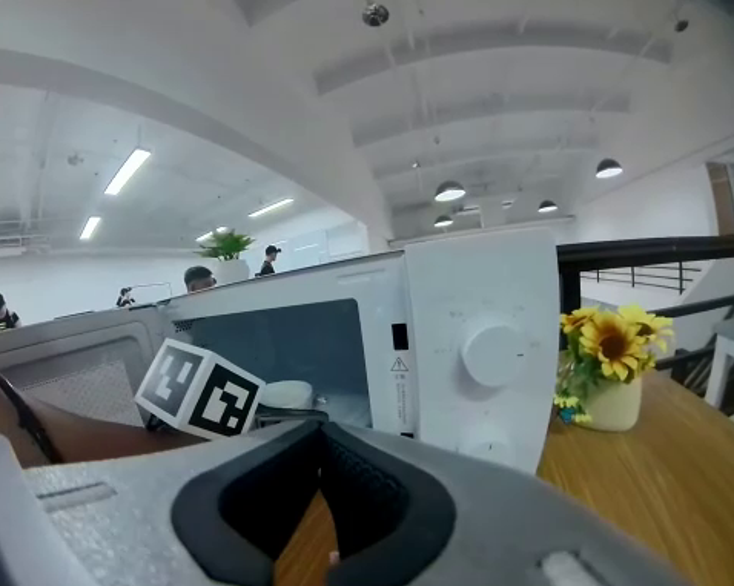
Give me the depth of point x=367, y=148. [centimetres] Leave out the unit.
408.4

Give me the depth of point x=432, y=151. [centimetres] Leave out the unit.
449.8

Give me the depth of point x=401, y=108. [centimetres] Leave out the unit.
334.7

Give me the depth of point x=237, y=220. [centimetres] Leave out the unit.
519.3

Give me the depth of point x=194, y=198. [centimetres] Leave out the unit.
400.3

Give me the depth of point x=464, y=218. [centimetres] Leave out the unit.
605.6

